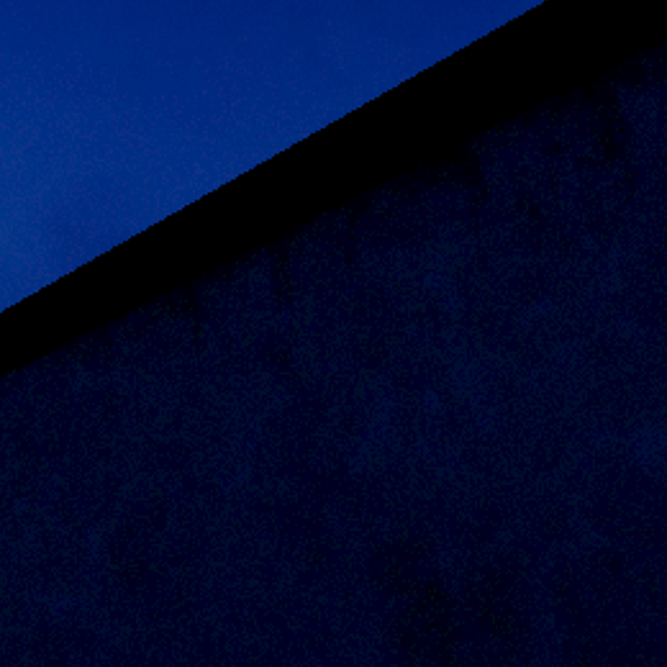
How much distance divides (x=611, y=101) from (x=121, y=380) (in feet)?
7.08

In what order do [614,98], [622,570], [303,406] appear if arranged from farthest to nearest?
[303,406]
[614,98]
[622,570]

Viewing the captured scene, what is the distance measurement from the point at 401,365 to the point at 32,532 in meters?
1.95

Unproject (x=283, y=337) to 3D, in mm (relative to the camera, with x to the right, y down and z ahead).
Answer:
(-187, 38, 3114)

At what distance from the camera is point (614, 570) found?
2213mm

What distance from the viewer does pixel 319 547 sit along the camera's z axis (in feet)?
9.05

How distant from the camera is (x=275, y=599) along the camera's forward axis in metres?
2.79

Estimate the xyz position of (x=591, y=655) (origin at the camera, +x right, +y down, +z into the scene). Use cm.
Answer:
(72, 91, 217)

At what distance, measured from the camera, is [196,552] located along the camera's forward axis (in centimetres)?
305

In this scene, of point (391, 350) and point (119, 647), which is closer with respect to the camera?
point (391, 350)

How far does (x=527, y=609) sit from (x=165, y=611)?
1460mm

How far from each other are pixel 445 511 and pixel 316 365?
0.75 metres

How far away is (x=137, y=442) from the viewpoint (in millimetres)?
3389

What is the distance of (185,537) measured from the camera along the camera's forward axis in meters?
3.10

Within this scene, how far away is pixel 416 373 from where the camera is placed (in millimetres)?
2753

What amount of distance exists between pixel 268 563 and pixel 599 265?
1.48m

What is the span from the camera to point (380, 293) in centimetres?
293

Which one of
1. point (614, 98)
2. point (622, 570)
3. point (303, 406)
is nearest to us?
point (622, 570)

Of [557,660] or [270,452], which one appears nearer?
[557,660]

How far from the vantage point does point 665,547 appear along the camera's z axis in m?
2.16

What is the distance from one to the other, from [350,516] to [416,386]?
1.63ft

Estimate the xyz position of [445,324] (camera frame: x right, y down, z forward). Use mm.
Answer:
(367, -8, 2749)
